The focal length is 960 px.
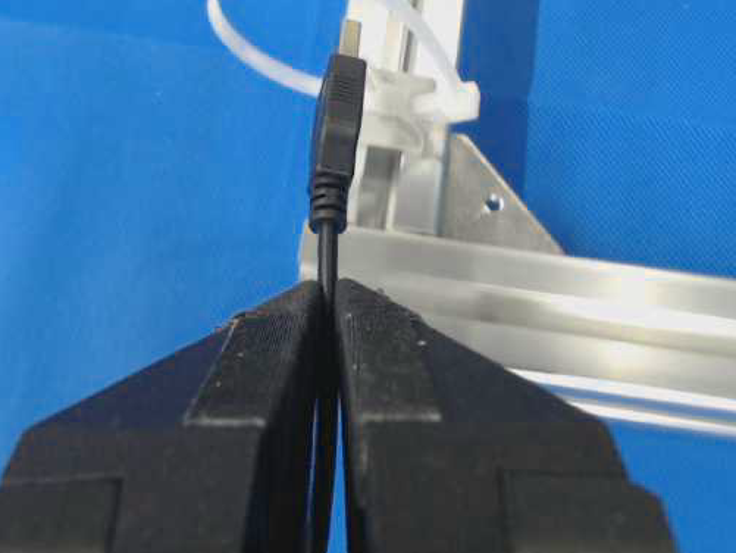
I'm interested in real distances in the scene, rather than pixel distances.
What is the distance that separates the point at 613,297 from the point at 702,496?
0.174 ft

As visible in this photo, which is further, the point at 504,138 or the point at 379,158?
the point at 504,138

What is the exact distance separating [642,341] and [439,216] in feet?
0.18

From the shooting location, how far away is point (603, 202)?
0.26m

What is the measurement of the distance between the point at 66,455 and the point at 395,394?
0.03 meters

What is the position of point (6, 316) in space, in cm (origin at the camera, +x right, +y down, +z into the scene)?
(-9.2, 1.0, 23.9)

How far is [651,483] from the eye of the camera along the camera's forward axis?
0.23 meters

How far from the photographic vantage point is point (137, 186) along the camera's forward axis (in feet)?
0.83

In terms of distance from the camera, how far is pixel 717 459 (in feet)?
0.76

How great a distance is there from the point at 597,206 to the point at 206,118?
109 millimetres

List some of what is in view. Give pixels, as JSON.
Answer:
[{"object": "wire", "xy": [326, 241]}]

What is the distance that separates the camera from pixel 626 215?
256 mm

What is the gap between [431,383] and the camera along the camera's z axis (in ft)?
0.32

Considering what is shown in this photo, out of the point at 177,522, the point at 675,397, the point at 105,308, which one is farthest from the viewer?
the point at 105,308

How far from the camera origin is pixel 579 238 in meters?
0.25

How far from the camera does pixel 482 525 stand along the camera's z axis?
71 millimetres

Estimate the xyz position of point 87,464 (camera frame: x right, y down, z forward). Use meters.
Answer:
(-0.022, 0.015, 0.075)

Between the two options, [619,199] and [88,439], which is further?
[619,199]
